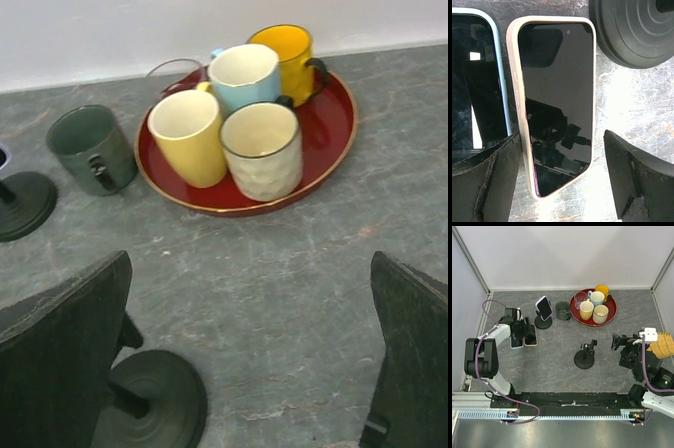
Relative to the end effector, the red tray at x=331, y=141 falls on the right.
The estimated depth of the red tray at x=331, y=141 from the camera is 0.555 metres.
